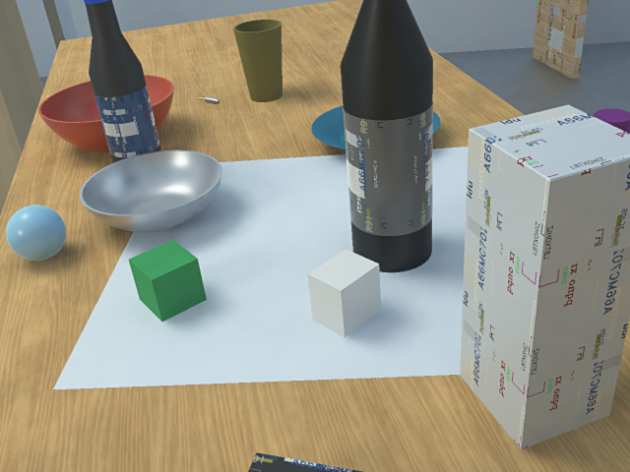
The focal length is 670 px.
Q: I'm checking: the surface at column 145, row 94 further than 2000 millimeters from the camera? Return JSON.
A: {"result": false}
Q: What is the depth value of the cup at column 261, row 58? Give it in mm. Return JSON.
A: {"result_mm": 987}
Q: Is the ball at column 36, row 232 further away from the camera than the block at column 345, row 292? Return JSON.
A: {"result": true}
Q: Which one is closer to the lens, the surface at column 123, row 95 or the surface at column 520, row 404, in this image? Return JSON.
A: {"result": "surface at column 520, row 404"}
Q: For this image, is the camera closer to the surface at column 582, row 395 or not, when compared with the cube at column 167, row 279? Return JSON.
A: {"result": true}
